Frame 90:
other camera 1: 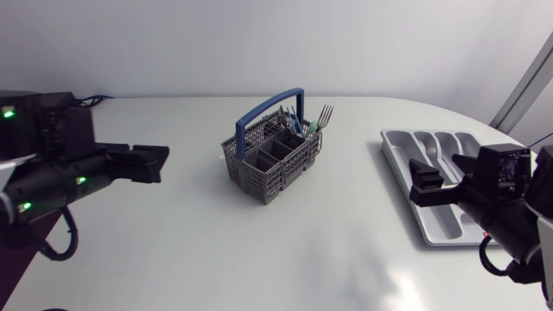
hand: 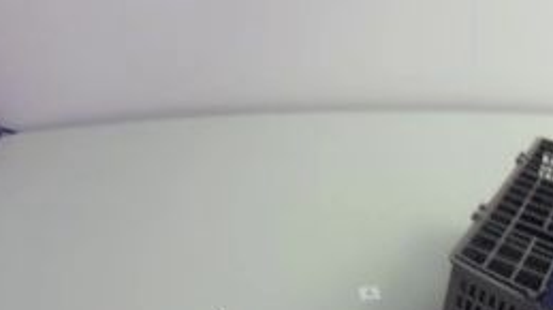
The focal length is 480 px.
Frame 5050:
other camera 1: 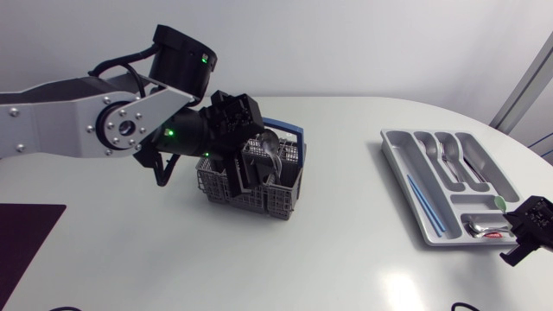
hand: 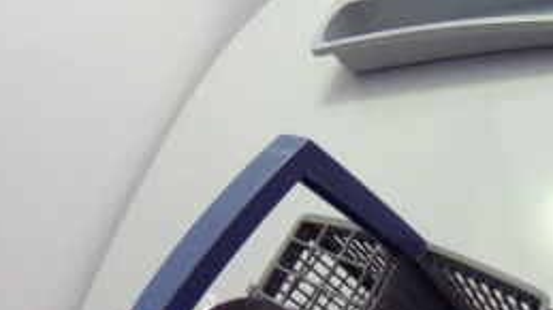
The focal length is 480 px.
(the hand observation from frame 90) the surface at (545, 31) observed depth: 26.9 inches
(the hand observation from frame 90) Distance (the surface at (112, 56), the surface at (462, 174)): 21.0 inches
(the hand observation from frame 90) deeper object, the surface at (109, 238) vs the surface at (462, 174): the surface at (462, 174)
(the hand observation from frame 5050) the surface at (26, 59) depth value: 24.3 inches
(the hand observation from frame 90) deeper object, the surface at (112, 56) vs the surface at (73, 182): the surface at (112, 56)
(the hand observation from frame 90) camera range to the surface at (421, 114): 28.6 inches
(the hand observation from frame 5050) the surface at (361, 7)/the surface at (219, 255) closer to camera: the surface at (219, 255)
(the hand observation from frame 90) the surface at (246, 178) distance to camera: 23.2 inches
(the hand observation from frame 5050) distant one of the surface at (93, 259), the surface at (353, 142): the surface at (93, 259)
